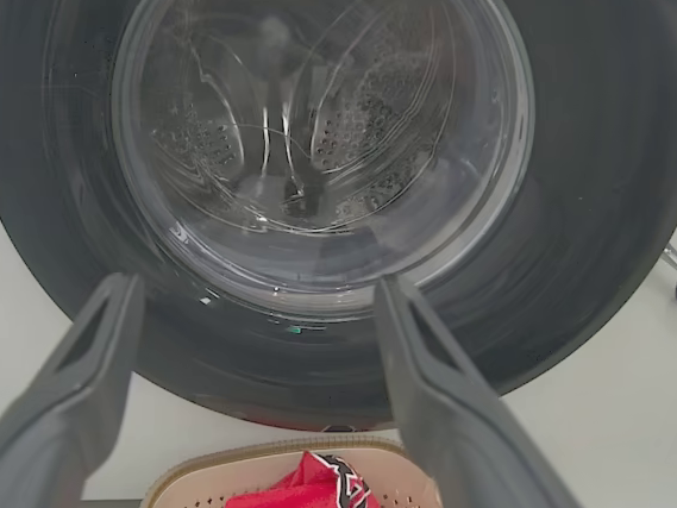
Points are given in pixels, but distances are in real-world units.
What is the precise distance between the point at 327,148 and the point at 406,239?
98 millimetres

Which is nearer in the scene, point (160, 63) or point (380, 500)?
point (160, 63)

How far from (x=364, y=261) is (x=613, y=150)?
204 mm

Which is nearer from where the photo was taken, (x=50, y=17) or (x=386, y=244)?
(x=50, y=17)

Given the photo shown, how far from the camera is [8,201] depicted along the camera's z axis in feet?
1.31

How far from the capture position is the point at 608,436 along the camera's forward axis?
84.8 centimetres

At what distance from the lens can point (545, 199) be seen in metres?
0.41

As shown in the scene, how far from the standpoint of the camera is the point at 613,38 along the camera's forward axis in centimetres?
34.5

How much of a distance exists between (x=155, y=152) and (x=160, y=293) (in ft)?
0.36

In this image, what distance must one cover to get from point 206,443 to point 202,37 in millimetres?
390

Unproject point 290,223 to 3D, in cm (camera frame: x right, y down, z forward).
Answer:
(-4.0, -2.6, 50.4)

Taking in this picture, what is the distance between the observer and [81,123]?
0.40 m

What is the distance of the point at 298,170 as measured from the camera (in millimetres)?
482

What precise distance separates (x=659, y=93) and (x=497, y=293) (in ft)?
0.55

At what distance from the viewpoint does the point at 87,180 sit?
0.42 meters

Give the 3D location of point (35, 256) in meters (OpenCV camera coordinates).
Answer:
(-0.229, 0.003, 0.426)

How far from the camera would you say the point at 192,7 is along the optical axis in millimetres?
389

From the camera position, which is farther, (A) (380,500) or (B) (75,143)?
(A) (380,500)

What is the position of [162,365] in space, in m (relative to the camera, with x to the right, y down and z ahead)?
(-0.141, 0.090, 0.471)

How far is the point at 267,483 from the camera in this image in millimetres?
551

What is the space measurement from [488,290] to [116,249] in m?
0.28
